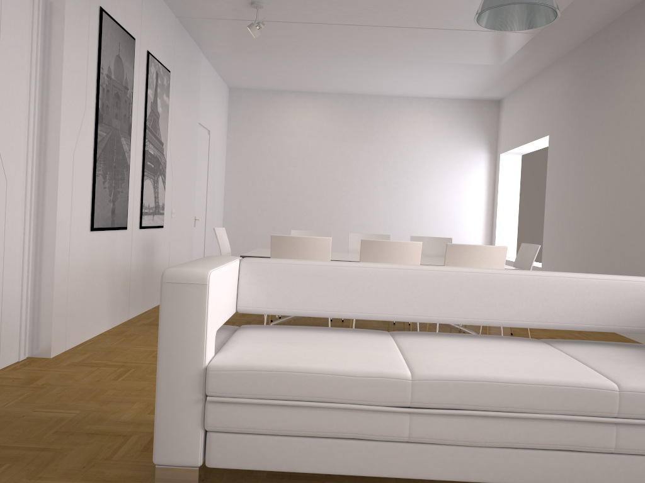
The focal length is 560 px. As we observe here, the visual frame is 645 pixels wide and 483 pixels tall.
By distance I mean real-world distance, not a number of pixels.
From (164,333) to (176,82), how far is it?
5.18 metres

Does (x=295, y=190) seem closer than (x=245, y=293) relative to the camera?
No

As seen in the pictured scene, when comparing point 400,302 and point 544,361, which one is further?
point 400,302

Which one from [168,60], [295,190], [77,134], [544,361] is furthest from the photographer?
[295,190]

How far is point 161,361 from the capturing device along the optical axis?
205cm

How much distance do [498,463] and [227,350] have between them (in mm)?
1108

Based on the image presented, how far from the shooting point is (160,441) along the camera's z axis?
2.05 meters

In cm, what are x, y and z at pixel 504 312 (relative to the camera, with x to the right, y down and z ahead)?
(86, 39, 264)

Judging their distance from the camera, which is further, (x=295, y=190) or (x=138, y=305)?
(x=295, y=190)

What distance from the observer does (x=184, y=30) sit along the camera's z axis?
270 inches

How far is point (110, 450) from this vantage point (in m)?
2.45

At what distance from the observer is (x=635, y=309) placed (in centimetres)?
264

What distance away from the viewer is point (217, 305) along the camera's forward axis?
2198 millimetres

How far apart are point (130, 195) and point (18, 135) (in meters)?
1.67

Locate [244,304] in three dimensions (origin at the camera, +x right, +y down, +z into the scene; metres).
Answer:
(-0.37, 0.35, 2.65)

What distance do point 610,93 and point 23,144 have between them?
5.99m

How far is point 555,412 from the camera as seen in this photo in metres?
2.02

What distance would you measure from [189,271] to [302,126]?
8920 millimetres

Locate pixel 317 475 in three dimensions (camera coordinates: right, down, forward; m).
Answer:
(-0.02, 1.02, 2.31)

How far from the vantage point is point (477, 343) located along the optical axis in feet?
8.41

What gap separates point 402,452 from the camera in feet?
6.71

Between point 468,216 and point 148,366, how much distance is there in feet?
26.5

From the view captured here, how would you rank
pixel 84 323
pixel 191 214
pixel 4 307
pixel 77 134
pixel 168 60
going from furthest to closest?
pixel 191 214 → pixel 168 60 → pixel 84 323 → pixel 77 134 → pixel 4 307
